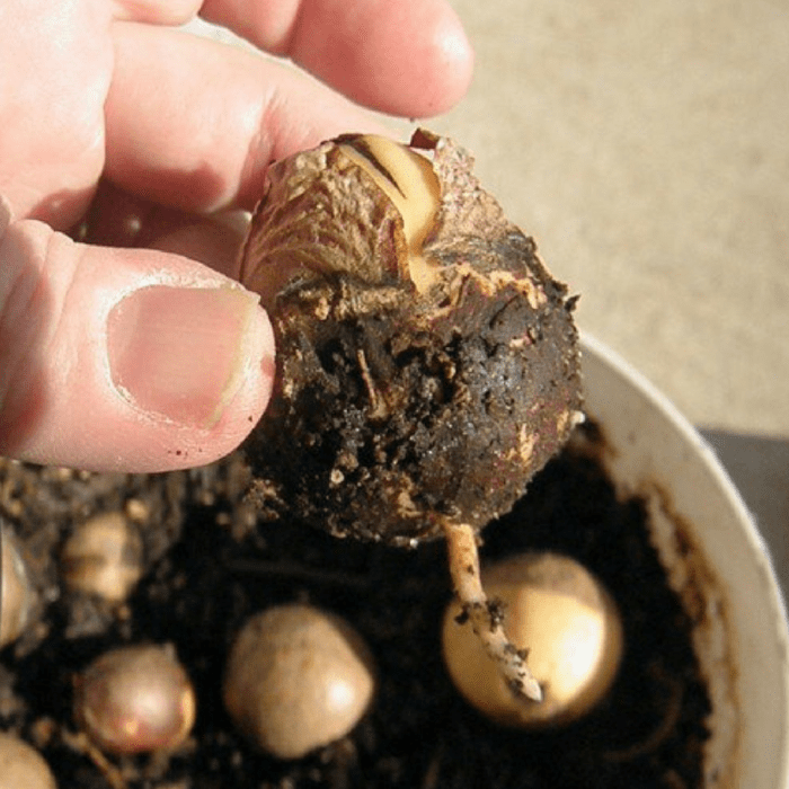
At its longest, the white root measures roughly 0.022 metres.
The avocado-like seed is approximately 0.032 metres in width.
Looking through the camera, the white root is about 0.188 metres away.
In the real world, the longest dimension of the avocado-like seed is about 0.062 metres.
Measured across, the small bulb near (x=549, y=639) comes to 0.023 metres.
